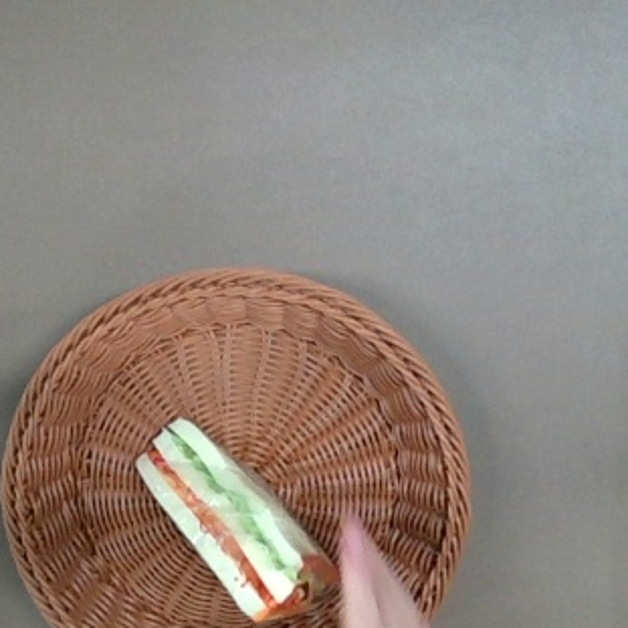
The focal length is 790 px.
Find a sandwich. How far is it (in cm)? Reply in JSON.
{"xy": [265, 560], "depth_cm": 43.0}
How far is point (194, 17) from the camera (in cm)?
47.0
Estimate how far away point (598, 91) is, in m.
0.47
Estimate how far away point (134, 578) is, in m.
0.55
